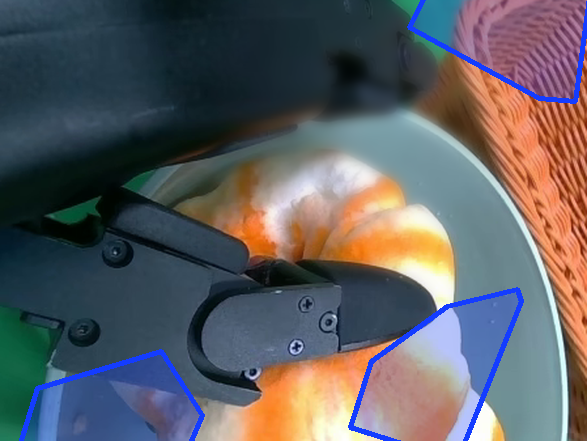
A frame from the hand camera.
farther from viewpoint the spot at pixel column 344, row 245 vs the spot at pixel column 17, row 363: spot at pixel column 17, row 363
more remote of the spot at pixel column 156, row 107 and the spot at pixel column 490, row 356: spot at pixel column 490, row 356
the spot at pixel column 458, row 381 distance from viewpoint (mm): 143
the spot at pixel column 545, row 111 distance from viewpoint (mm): 361
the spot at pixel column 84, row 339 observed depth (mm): 94
